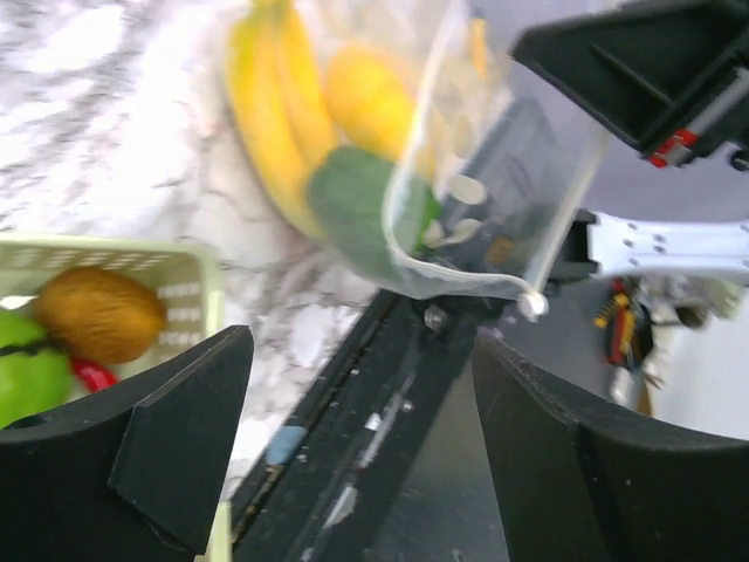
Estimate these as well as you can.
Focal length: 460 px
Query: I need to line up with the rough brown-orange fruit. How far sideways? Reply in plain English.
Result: It's 14.6 cm to the left.
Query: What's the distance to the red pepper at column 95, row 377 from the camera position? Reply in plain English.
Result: It's about 26.7 cm away.
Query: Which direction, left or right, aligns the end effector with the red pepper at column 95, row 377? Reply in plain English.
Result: The answer is left.
